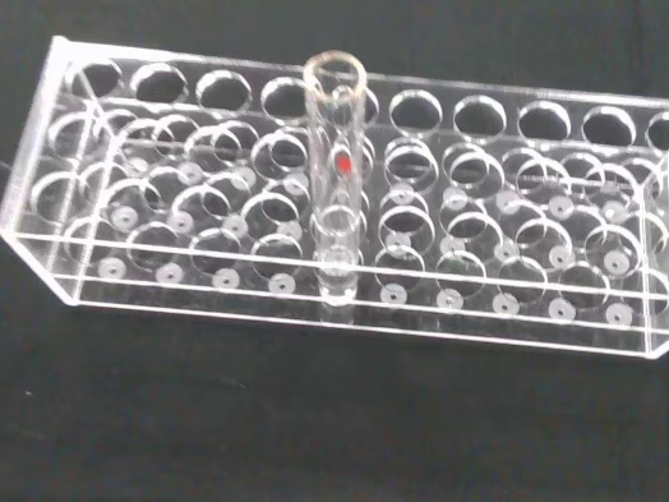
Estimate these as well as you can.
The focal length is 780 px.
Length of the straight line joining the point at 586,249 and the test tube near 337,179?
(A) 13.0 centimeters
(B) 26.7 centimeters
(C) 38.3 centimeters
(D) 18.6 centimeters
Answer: A
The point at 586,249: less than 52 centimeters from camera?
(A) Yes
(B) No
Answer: A
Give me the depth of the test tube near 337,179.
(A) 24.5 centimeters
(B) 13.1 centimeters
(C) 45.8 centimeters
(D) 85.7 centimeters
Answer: A
